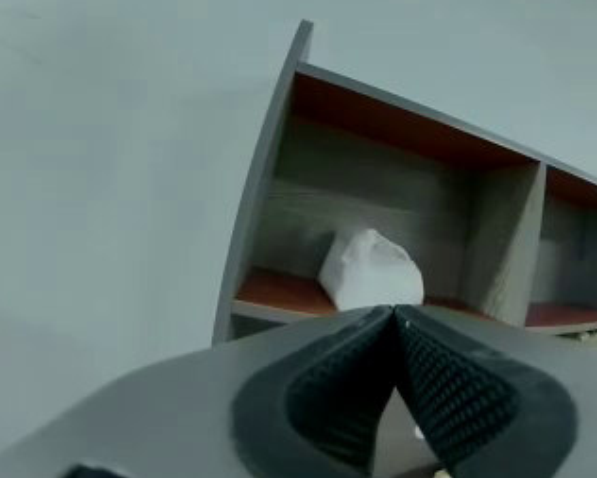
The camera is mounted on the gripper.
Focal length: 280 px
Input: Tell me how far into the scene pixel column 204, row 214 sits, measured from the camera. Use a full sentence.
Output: In camera coordinates, pixel column 204, row 214 has a depth of 35.4 centimeters.
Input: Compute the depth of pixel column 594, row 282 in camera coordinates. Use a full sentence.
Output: Along the camera's viewing axis, pixel column 594, row 282 is 36.2 centimeters out.
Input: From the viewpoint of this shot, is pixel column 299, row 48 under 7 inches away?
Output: No
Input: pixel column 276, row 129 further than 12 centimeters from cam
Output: Yes
